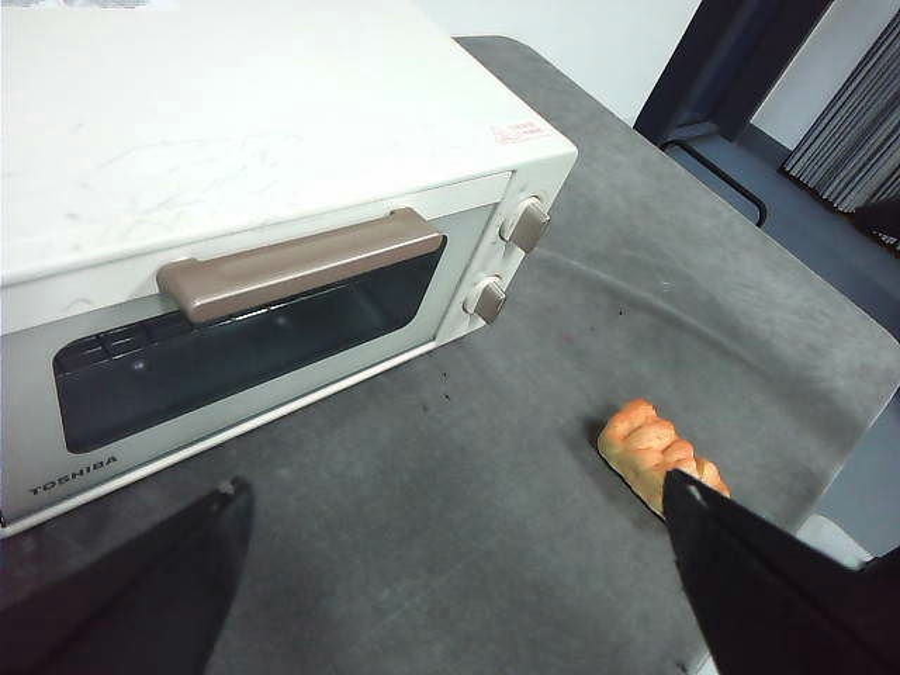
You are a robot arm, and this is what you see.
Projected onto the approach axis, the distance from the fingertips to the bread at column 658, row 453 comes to 13 inches.
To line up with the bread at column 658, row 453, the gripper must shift right.
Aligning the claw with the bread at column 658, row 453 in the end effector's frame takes 6 inches right and 7 inches down.
